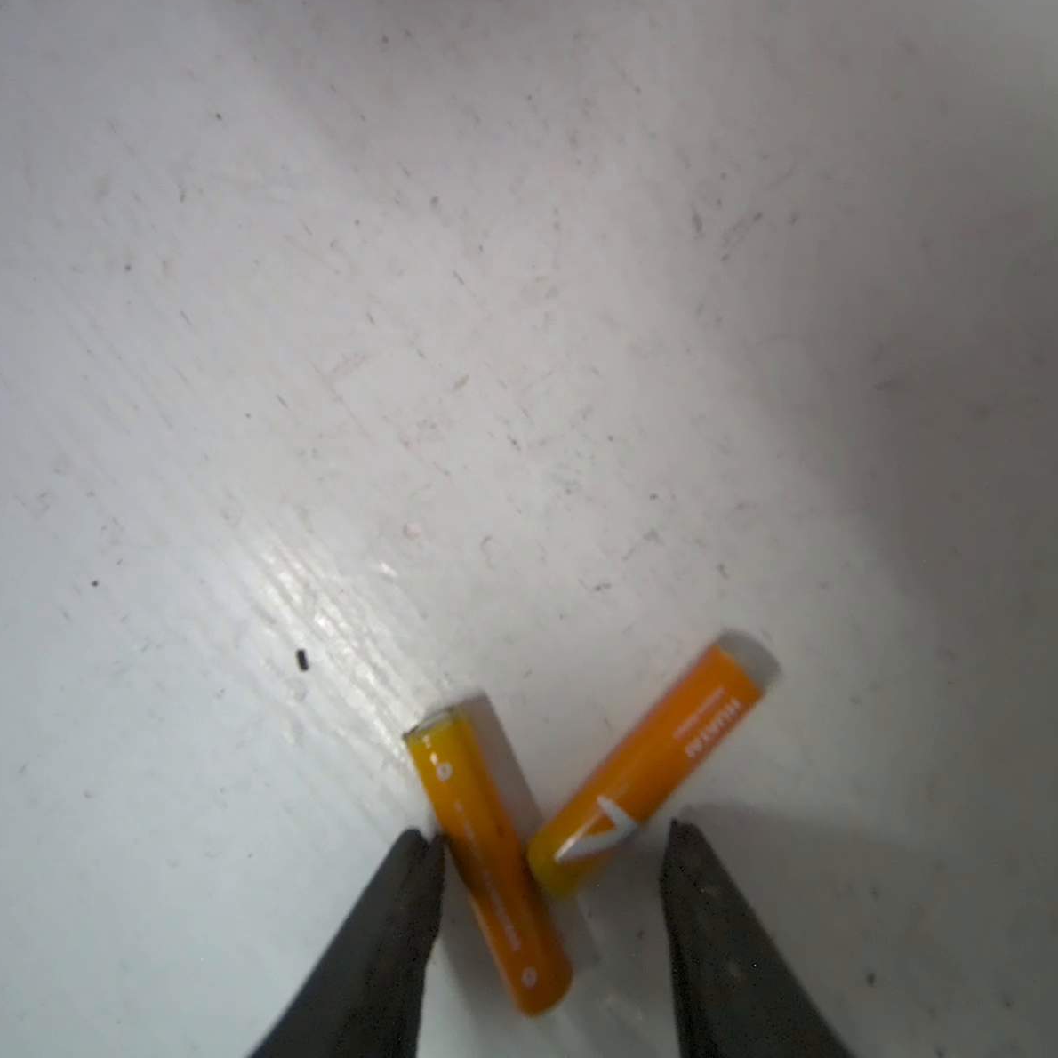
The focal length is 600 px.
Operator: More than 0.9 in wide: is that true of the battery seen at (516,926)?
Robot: no
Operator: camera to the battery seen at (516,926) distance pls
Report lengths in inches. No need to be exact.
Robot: About 4 in from the camera.
